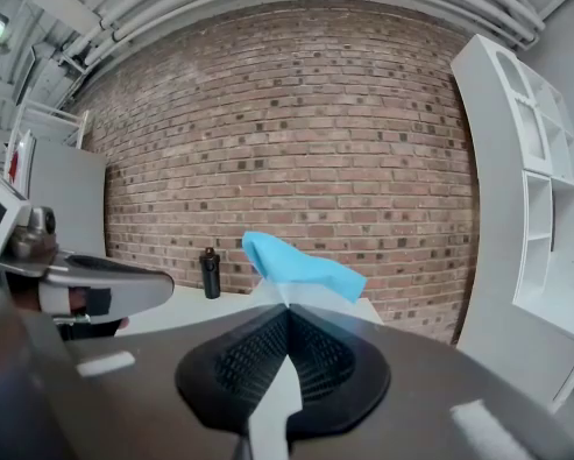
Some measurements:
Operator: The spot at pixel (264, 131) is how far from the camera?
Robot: about 27.4 in
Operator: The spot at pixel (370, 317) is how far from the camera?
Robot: about 21.0 in
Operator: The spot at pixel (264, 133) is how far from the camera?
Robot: about 27.4 in
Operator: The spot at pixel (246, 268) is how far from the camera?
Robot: about 30.2 in
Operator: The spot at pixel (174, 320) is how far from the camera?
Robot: about 20.2 in
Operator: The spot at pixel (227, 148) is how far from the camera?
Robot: about 28.5 in
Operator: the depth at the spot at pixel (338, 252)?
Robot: about 27.8 in
